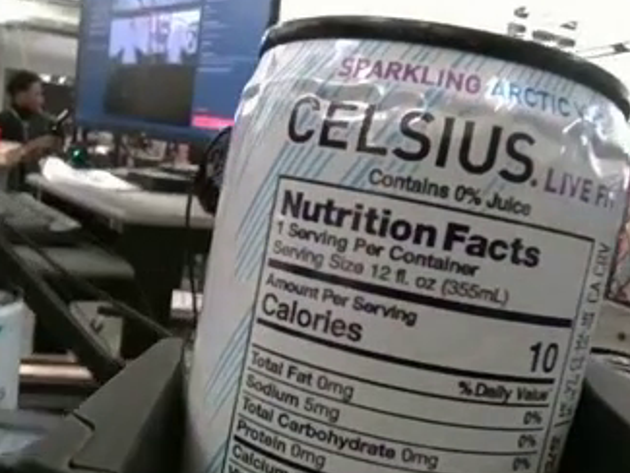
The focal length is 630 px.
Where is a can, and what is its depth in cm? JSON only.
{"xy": [427, 175], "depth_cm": 7.3}
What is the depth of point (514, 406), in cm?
7.6
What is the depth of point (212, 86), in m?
1.047
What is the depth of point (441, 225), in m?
0.073
